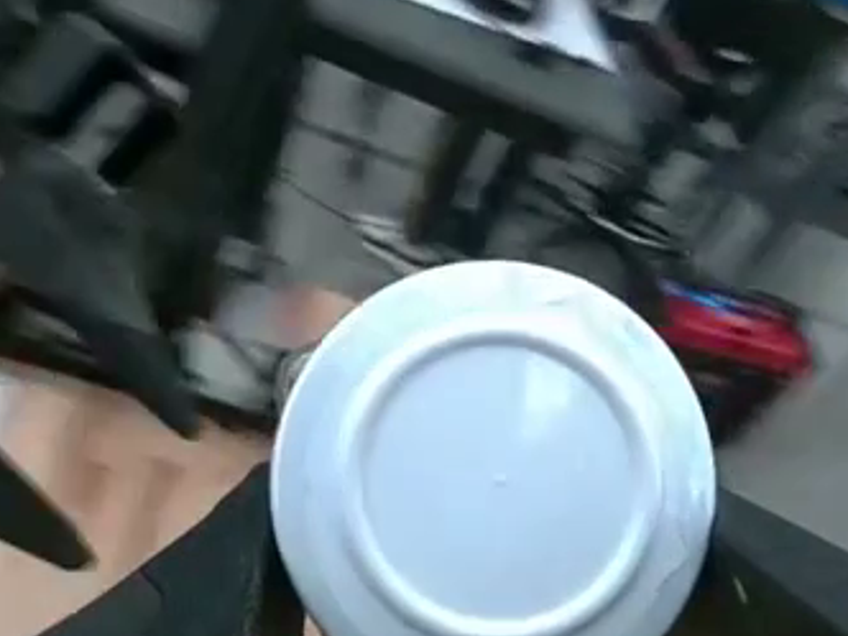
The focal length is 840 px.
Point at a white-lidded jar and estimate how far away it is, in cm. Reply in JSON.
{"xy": [494, 484], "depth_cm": 8.1}
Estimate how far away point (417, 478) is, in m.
0.081
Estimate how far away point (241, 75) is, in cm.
47.5
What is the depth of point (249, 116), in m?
0.490
